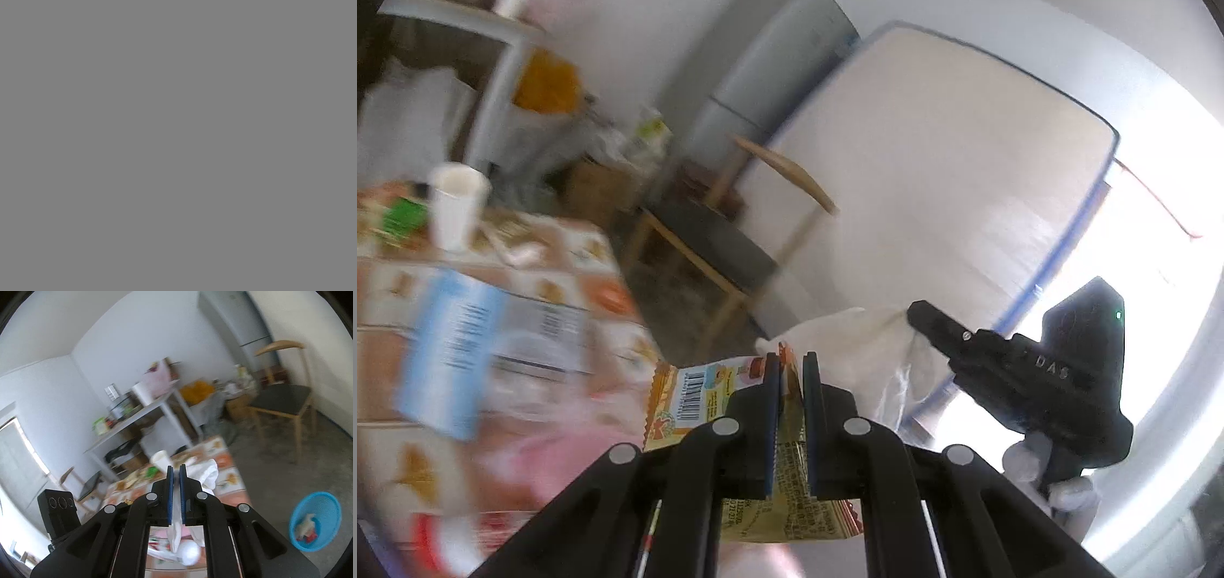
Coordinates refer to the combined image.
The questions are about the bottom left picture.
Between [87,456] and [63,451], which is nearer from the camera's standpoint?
[63,451]

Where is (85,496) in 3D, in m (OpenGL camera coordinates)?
(-0.980, -0.655, -1.143)

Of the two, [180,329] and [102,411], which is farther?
[102,411]

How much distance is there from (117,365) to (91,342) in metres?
0.902

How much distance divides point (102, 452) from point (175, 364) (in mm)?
1750

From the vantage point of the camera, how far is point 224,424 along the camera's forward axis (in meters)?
1.265

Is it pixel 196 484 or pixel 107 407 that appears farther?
pixel 107 407

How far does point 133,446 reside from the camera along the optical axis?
5.116 ft

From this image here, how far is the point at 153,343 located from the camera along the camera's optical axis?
184.2 centimetres

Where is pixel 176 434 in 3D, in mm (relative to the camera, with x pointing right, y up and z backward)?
(18, 37, -1691)

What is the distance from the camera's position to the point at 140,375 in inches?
84.92

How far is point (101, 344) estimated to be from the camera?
1.903 meters

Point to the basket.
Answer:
(315, 522)

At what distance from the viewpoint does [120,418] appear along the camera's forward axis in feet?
4.084

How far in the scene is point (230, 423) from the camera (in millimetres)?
1293

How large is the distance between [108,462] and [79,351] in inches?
101.16

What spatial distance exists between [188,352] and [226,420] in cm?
132.8

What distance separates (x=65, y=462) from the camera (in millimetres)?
1462
